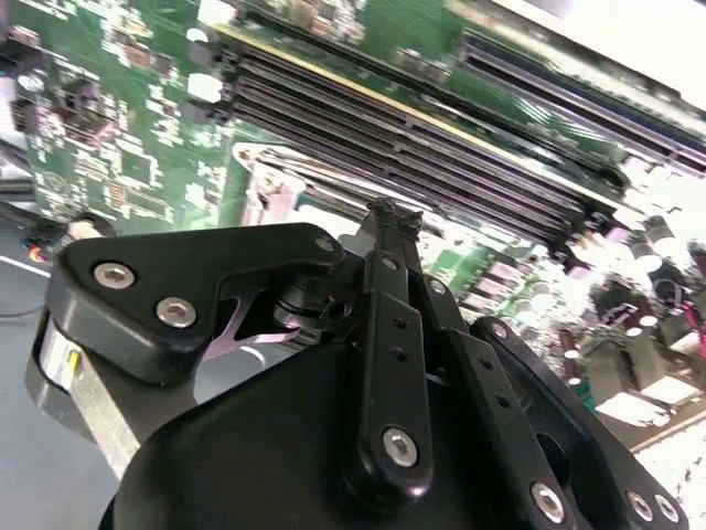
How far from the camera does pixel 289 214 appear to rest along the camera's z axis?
0.182 m

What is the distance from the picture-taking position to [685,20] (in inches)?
4.58

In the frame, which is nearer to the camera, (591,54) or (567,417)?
(567,417)

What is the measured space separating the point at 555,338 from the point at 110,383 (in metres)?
0.200

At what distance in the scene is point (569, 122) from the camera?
5.65 inches

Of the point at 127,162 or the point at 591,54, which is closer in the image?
the point at 591,54

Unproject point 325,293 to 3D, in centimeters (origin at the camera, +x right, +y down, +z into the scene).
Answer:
(-0.6, 0.7, 10.8)

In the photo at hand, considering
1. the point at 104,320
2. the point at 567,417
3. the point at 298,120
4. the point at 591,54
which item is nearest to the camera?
the point at 104,320

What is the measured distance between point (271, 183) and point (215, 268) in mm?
95

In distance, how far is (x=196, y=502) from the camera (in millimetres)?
51

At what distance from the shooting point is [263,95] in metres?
0.153

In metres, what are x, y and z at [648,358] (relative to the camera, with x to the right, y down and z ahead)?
(0.129, 0.041, 0.188)

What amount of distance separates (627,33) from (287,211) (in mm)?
127

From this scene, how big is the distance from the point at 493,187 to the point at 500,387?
0.310 feet

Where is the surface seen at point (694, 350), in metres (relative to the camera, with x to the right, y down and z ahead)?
(0.143, 0.037, 0.180)

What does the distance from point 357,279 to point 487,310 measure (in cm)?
11.1

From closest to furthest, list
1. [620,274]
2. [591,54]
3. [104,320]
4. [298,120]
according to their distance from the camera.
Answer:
[104,320]
[591,54]
[298,120]
[620,274]

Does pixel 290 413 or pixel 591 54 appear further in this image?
pixel 591 54

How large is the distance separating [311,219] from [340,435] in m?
0.123

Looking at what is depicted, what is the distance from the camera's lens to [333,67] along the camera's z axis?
12.1cm

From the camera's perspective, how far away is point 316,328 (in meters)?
0.110

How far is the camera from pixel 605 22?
120 mm

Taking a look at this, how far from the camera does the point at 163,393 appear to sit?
2.78 inches
